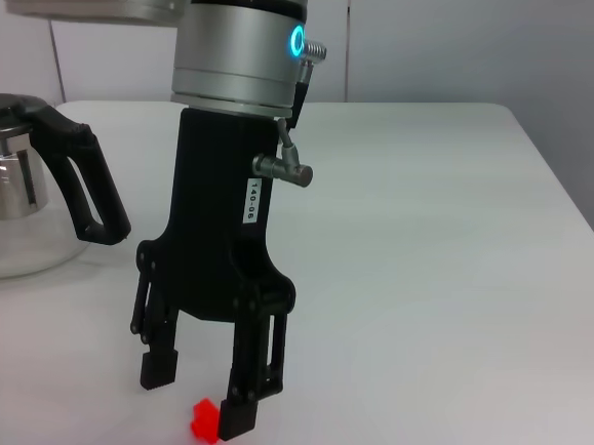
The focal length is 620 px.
Were the photo reflected across its horizontal midline, where would the black handle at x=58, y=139 end up, right or left?
left
If the black handle and the small red block at x=205, y=413 traded places, would the small red block at x=205, y=413 end up to the right or left of the black handle?
left
After rotating the image 180 degrees, would the black handle be shown lower than the small red block at x=205, y=413?
yes
If y counts upward from the bottom of the image, does max(y of the small red block at x=205, y=413, y of the black handle) equal the y of the small red block at x=205, y=413?
no
